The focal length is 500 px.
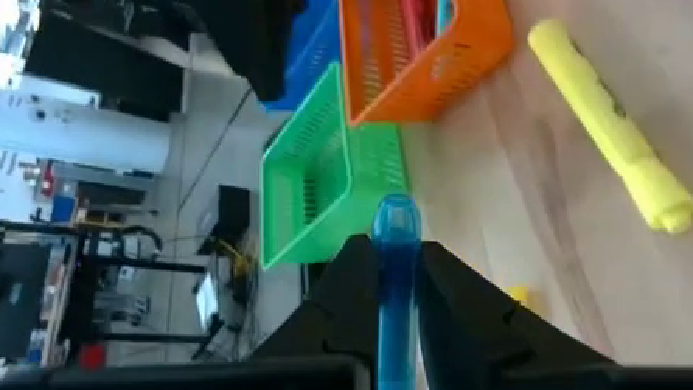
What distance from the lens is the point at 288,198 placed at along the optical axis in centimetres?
45.9

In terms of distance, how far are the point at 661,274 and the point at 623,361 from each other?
0.039 m

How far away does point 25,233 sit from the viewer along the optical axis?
2.820 m

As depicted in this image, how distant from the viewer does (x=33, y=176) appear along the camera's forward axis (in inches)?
193.15

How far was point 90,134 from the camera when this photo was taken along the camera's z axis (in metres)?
5.005

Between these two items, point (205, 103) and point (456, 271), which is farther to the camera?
point (205, 103)

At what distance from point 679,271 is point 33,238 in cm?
323.9

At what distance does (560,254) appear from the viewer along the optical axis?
23.8cm

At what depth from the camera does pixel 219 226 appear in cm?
312.6

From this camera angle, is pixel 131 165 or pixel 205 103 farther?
pixel 131 165

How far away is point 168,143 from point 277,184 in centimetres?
544.7

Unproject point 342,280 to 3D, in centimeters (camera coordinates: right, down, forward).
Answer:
(-0.1, 1.4, 8.4)

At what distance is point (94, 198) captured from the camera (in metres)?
5.199

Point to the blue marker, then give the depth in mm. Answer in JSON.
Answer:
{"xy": [396, 277], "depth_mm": 95}

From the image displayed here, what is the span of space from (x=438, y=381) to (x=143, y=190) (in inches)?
227.17

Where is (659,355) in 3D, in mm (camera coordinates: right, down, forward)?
(120, 61, 191)

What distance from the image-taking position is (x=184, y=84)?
5.457 metres

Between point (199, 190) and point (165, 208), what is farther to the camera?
point (165, 208)
